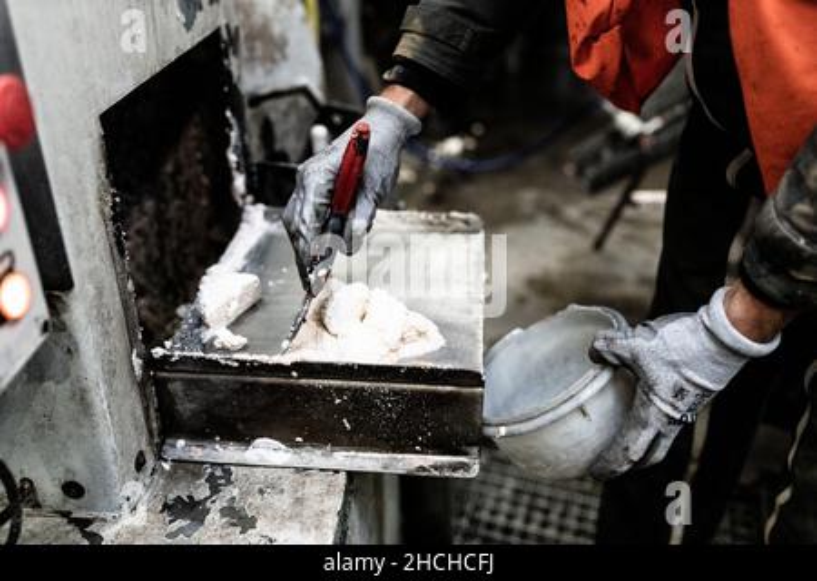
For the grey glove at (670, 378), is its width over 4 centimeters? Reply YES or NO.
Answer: YES.
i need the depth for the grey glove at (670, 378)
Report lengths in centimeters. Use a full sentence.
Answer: From the viewpoint of this photo, the grey glove at (670, 378) is 96.7 centimeters away.
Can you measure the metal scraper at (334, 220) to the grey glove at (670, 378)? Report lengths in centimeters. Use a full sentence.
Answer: The segment joining the metal scraper at (334, 220) and the grey glove at (670, 378) has a length of 31.7 centimeters.
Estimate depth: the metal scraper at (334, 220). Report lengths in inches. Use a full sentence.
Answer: From where the picture was taken, the metal scraper at (334, 220) is about 40.1 inches away.
